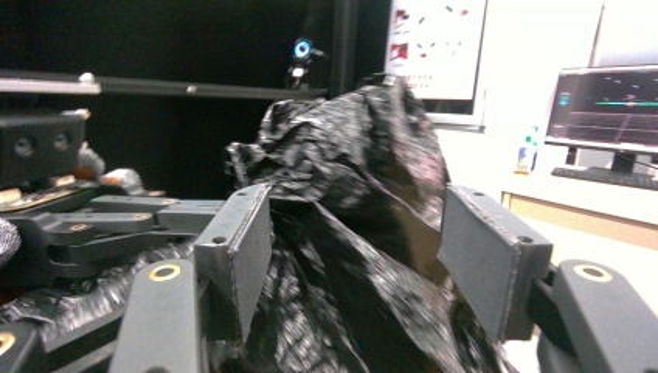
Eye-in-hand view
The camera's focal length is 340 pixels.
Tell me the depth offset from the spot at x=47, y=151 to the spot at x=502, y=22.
approx. 114 cm
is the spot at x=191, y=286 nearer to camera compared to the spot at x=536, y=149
yes
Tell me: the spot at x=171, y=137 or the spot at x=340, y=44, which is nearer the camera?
the spot at x=171, y=137
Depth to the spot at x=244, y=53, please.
approx. 132 cm
